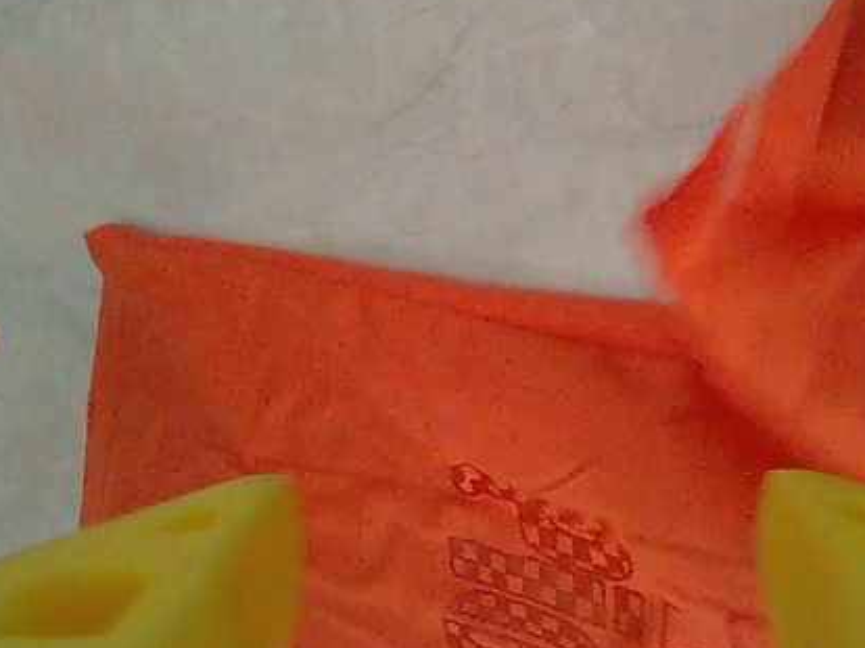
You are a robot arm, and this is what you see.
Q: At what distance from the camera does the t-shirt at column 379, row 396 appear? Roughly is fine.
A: ~33 cm
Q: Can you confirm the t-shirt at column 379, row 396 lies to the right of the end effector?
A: no
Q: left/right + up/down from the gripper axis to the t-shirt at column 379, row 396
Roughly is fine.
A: 6 cm to the left; 14 cm down
